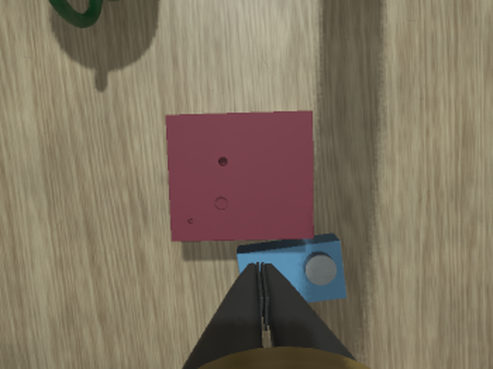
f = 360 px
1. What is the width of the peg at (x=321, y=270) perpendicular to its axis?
2.5 centimeters
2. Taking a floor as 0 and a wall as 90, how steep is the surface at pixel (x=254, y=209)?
0°
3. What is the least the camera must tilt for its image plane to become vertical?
81°
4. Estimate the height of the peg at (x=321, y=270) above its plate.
0.9 centimeters
